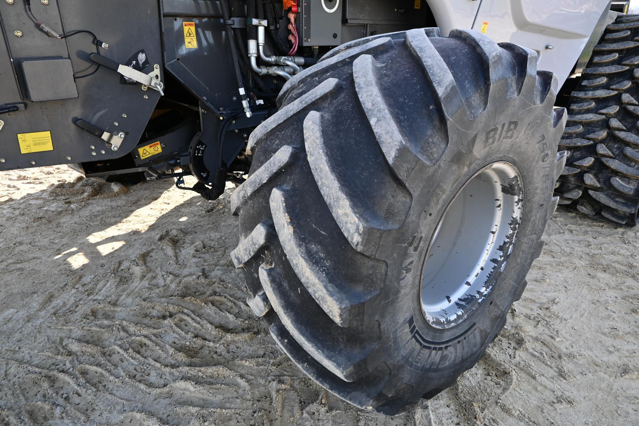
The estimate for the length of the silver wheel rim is 2.5ft.
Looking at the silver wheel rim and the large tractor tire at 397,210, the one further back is the silver wheel rim.
